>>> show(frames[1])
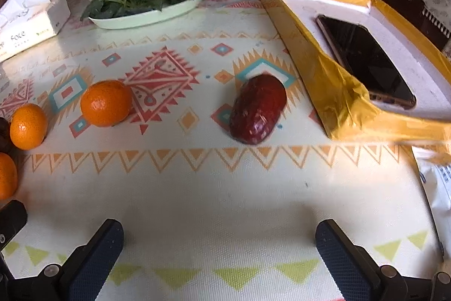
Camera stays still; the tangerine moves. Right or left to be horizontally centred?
Right.
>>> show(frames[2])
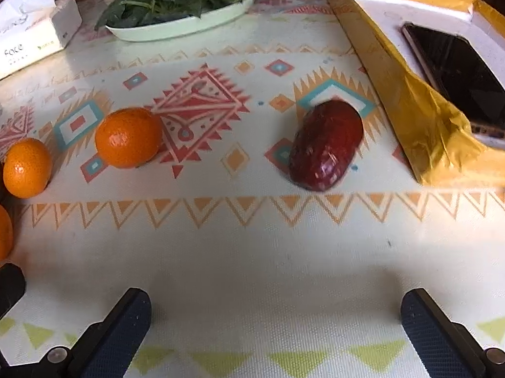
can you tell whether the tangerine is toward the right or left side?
Left.
